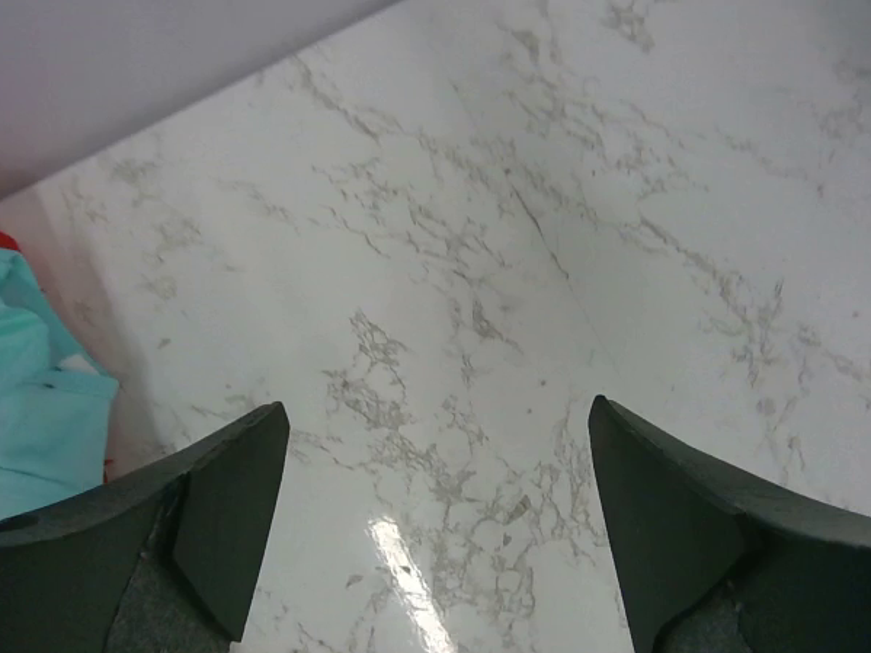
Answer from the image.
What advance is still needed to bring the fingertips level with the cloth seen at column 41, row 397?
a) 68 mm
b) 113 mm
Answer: b
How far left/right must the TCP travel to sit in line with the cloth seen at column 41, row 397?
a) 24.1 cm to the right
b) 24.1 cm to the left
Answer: b
